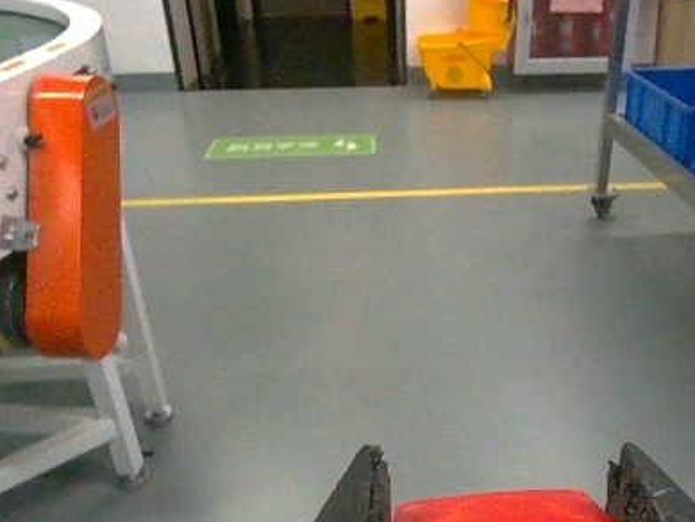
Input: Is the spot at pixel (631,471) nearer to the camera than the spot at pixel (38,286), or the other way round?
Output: the spot at pixel (631,471)
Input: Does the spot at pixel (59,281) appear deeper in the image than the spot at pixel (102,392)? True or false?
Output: false
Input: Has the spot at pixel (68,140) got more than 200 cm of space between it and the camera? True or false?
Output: false
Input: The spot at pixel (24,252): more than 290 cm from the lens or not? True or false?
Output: false
